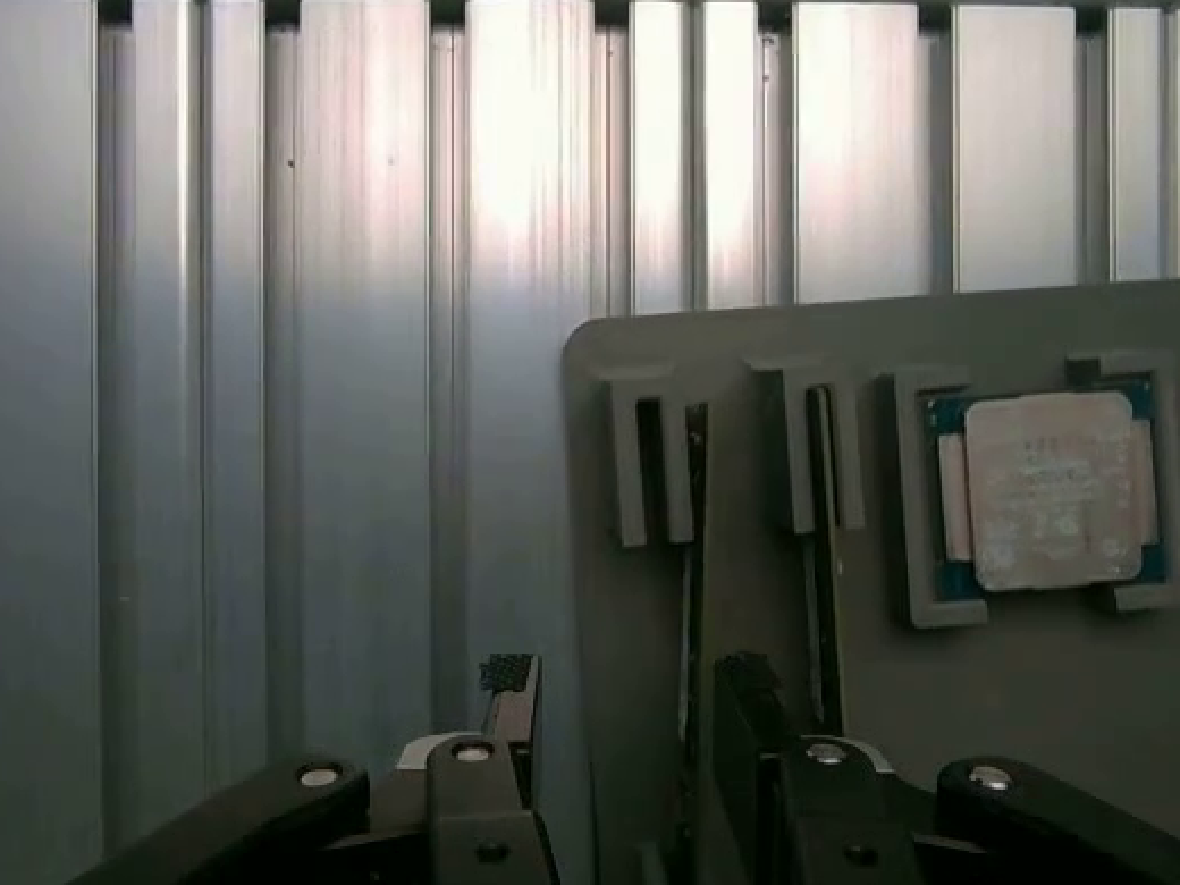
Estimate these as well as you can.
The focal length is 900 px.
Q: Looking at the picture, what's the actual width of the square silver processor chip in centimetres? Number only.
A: 3.9
